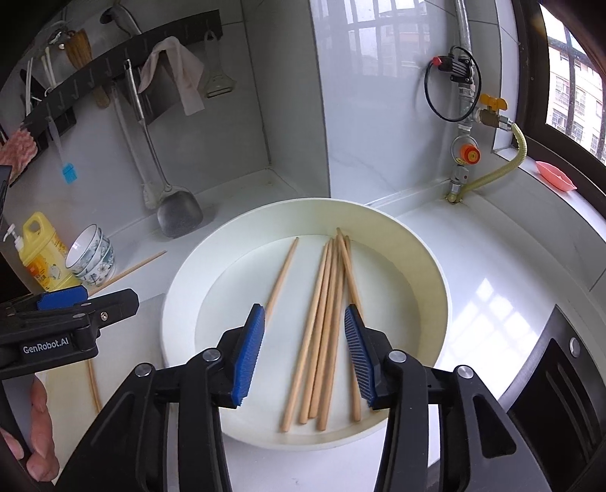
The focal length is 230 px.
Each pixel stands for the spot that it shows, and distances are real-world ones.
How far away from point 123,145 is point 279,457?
1.903ft

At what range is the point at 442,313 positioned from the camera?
18.2 cm

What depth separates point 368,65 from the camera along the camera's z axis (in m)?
0.211

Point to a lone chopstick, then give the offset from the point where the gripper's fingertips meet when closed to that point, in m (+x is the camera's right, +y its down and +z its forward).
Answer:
[132,268], offset (-0.353, -0.016, 0.253)

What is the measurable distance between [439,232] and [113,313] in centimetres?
44.5

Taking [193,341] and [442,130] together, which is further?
[442,130]

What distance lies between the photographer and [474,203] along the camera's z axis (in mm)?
382

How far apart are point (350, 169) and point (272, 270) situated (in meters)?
0.179

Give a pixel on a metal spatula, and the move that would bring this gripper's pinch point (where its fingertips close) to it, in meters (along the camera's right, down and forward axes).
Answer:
(178,216), offset (-0.250, -0.120, 0.278)

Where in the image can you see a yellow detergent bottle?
[39,257]

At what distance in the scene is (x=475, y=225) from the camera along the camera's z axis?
0.360m

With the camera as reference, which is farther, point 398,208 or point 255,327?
point 398,208

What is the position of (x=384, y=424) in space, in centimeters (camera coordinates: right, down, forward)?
(5.4, 11.1, 12.0)

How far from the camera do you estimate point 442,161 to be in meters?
0.381

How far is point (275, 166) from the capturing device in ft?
1.640

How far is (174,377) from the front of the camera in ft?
0.222

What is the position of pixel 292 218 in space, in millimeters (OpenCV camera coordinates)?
(-16, -57, 332)

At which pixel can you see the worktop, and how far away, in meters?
(491, 288), 0.263 meters

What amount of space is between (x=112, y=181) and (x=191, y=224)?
9.09 inches

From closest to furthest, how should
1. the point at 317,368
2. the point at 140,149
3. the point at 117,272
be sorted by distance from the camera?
the point at 317,368
the point at 140,149
the point at 117,272

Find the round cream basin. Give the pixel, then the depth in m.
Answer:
(428,265), 0.224 m

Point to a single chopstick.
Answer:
(282, 271)

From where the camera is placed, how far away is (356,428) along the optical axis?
0.479 feet
